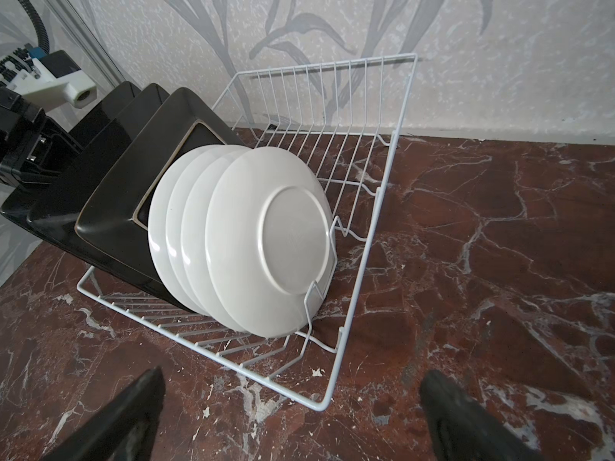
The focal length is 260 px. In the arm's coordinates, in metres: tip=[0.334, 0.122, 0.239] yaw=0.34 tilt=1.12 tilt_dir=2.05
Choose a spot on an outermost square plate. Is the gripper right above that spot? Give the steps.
Outermost square plate: pixel (20, 209)
Where the gripper would land: (348, 416)
Offset right in the picture ≈ -0.287 m
Offset up in the picture ≈ 0.164 m
Picture right, in the arm's axes = (cos(yaw), sin(yaw)) = (cos(0.34), sin(0.34)) = (0.943, 0.333)
Picture up, in the arm's axes = (-sin(yaw), cos(yaw)) = (-0.333, 0.943)
Move = offset right * picture right + offset up * picture up = -0.287 * (0.943, 0.333) + 0.164 * (-0.333, 0.943) = (-0.325, 0.059) m
New position = tip + move = (0.334, 0.122) + (-0.325, 0.059) = (0.009, 0.181) m
Distance to move = sqrt((-0.325)^2 + 0.059^2) = 0.330 m
Lined up (within 0.02 m)? 0.330 >= 0.02, so no
